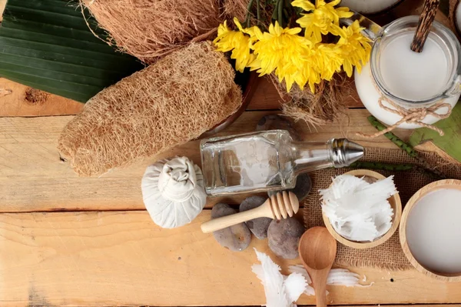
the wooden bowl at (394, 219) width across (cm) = 8.0
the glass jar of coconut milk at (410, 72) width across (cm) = 10.3
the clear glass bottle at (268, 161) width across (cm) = 6.2
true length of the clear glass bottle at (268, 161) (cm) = 17.1
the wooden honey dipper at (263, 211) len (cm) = 10.5
